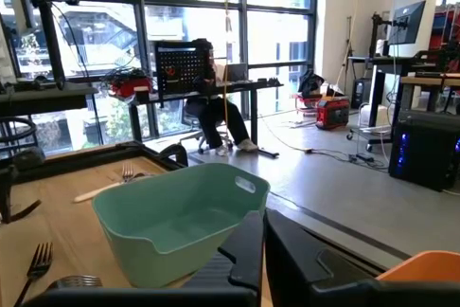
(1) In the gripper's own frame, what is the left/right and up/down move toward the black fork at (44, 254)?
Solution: Shift 26.5 centimetres left and 19.1 centimetres down.
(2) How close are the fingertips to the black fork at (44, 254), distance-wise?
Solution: 40.9 centimetres from the fingertips.
